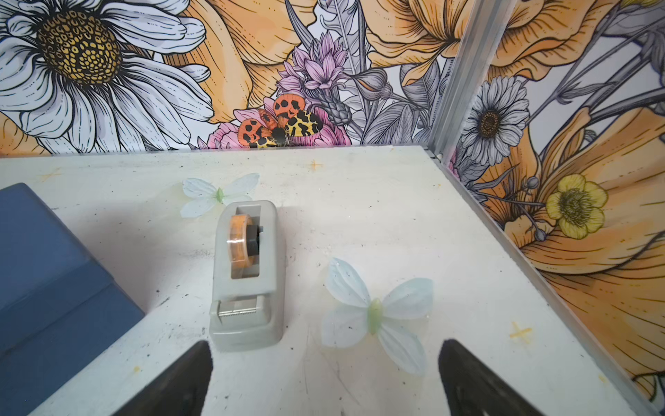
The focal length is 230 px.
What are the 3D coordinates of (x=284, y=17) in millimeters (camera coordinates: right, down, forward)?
(-58, -265, 325)

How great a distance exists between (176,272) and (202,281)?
31mm

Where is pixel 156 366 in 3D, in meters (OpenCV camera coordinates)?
(-0.128, 0.102, 0.174)

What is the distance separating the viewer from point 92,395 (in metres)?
0.161

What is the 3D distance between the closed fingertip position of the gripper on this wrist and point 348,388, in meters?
0.099

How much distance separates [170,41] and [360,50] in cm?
27.4

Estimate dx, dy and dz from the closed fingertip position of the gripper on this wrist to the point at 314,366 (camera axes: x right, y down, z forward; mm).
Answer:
(-8, 53, 83)

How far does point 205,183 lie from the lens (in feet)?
1.085

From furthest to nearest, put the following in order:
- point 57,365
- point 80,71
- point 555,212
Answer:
point 80,71, point 555,212, point 57,365

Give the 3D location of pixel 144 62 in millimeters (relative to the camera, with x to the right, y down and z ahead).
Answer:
(-264, -215, 339)

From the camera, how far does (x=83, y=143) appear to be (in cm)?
40.2

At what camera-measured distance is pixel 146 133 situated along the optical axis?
0.403m

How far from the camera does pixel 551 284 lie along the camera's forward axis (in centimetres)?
28.7

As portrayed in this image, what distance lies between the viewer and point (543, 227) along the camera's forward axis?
11.58 inches

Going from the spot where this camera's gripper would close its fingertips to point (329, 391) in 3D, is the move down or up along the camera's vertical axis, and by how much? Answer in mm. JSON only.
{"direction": "down", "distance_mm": 64}

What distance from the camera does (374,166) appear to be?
1.232 ft

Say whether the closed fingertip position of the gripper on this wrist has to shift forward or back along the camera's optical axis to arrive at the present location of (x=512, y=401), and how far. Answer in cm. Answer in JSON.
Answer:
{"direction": "back", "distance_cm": 3.2}

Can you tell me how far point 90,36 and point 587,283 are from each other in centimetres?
67.1

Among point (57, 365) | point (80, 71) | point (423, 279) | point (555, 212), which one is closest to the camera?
point (57, 365)

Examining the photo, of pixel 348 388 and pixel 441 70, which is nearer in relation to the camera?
pixel 348 388

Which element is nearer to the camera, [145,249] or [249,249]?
[249,249]

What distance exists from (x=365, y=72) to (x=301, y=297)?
0.350 m

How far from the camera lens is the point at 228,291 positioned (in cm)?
18.4

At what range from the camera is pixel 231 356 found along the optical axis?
18.0cm

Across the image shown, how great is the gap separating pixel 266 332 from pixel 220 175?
0.250 m

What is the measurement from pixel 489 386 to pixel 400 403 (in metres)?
0.122

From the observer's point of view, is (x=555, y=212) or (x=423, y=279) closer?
(x=423, y=279)
